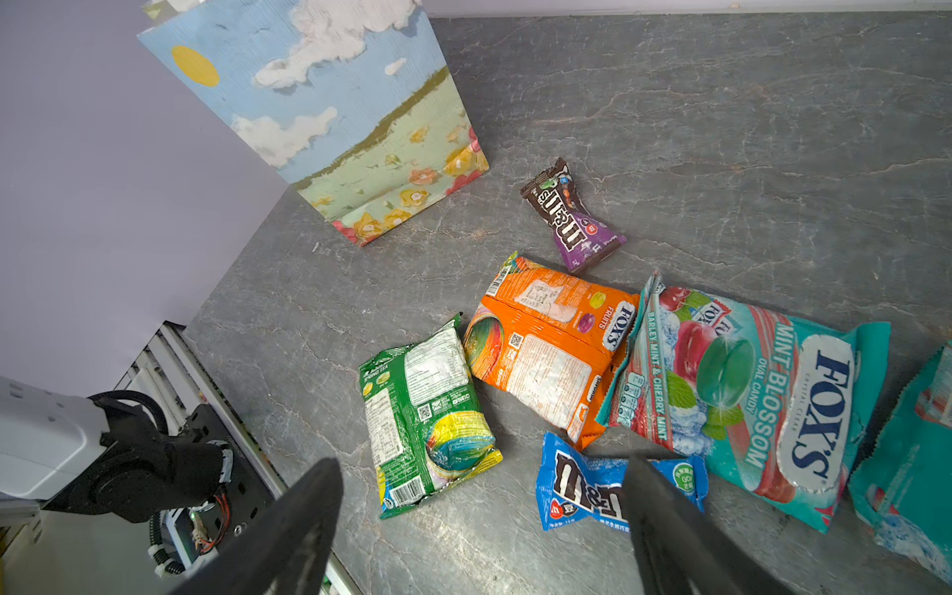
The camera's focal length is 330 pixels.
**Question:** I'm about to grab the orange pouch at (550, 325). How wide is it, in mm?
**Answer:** The orange pouch at (550, 325) has a width of 135 mm.

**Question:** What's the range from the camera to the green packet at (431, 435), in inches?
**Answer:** Relative to the camera, the green packet at (431, 435) sits at a depth of 11.7 in.

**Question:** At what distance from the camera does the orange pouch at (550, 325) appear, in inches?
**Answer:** In camera coordinates, the orange pouch at (550, 325) has a depth of 11.6 in.

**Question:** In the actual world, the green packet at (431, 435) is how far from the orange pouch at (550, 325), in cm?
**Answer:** From the green packet at (431, 435) to the orange pouch at (550, 325) it is 13.9 cm.

